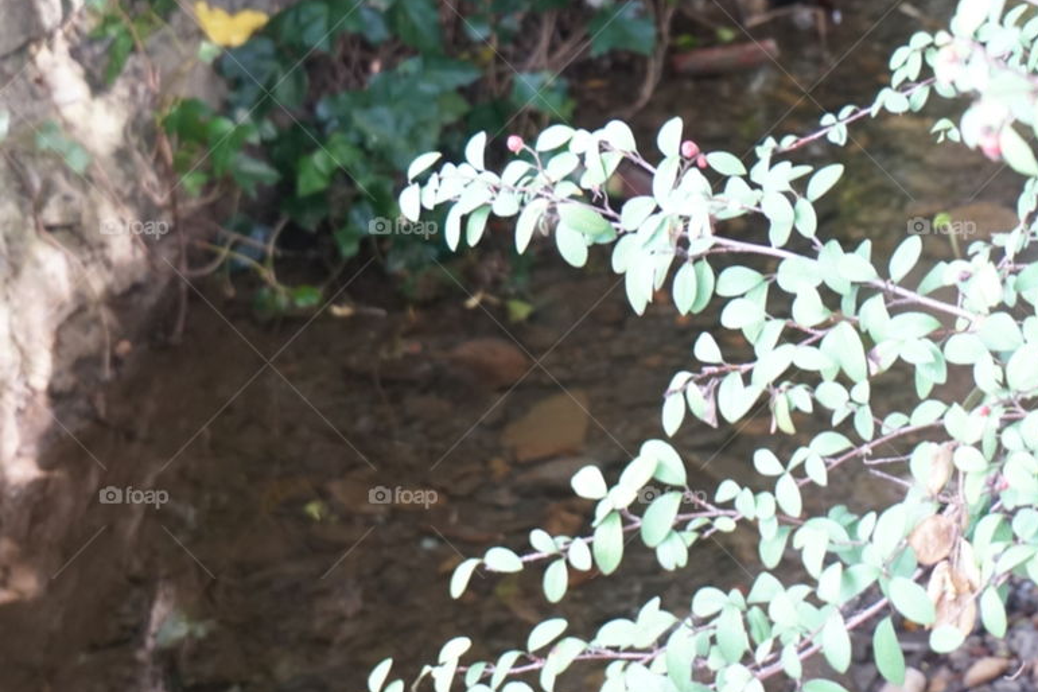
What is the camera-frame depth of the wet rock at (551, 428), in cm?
298.6
